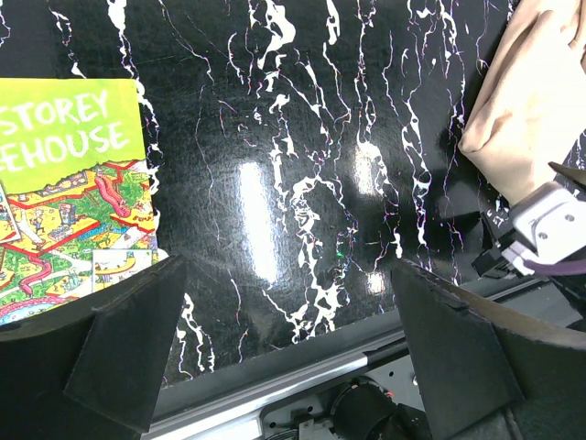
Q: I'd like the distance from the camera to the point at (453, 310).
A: 9.9cm.
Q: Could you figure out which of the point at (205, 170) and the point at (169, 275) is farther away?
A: The point at (205, 170).
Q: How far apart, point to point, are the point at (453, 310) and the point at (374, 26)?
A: 32.3cm.
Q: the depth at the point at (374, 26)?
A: 33.9cm.
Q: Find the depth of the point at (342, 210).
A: 35.1cm.
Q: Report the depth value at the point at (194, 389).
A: 31.5cm.
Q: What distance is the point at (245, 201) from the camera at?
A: 31.1cm.
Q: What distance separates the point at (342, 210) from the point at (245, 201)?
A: 9.9cm.
